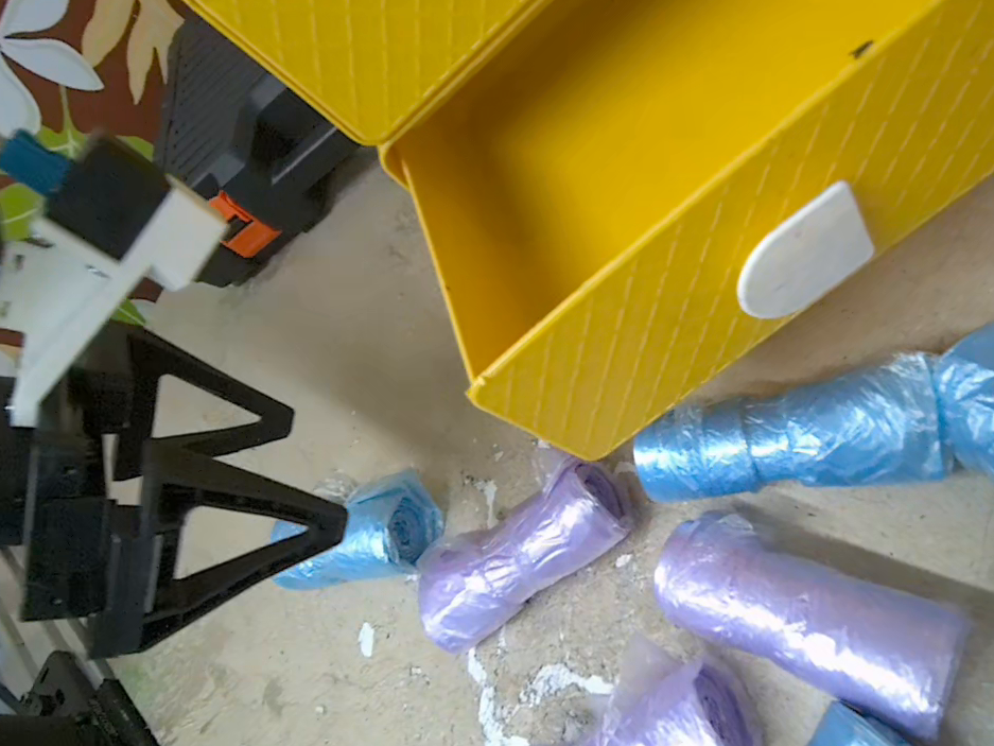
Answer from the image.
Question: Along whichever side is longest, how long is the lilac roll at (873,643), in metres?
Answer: 0.100

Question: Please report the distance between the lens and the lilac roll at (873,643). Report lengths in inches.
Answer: 8.9

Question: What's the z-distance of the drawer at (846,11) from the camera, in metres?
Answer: 0.254

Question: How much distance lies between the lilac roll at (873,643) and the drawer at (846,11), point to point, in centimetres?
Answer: 20.3

